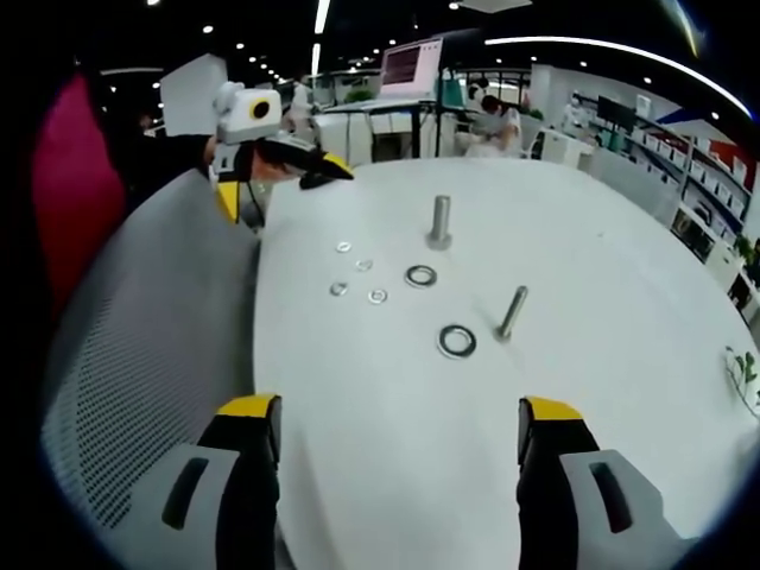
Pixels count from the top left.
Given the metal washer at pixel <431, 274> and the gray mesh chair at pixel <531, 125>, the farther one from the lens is the gray mesh chair.
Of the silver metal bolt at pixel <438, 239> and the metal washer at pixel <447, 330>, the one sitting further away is the silver metal bolt.
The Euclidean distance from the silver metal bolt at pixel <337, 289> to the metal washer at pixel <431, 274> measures 0.104 m.
